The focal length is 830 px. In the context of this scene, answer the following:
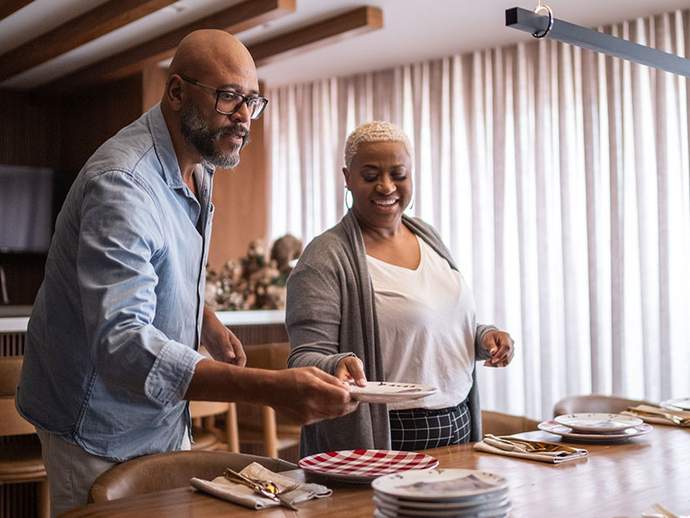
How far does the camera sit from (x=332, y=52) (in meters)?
5.48

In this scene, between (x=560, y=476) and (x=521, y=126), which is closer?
(x=560, y=476)

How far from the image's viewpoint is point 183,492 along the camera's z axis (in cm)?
145

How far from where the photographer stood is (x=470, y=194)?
5.53 meters

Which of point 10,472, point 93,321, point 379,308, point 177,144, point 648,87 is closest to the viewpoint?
point 93,321

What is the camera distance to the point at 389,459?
5.12ft

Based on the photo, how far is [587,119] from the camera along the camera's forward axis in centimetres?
488

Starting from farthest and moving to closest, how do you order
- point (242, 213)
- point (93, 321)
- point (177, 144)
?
point (242, 213)
point (177, 144)
point (93, 321)

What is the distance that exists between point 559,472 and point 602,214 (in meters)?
3.54

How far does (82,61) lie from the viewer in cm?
564

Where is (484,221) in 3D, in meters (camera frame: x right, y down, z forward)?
(0.91, -0.24, 5.41)

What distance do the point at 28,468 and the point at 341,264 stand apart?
136 centimetres

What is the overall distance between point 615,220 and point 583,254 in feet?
1.00

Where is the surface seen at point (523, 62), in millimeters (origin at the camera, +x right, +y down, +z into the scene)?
(1123, -1234, 5185)

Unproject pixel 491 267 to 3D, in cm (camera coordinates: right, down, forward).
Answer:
(96, 5, 540)

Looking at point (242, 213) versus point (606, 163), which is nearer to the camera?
point (606, 163)

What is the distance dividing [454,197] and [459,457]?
393 cm

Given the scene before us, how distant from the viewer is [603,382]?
15.7 ft

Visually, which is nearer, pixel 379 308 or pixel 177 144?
pixel 177 144

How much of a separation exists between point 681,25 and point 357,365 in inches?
148

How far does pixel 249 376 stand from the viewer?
1.28 meters

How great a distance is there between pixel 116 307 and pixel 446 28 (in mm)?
4002

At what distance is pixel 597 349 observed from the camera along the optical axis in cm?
479
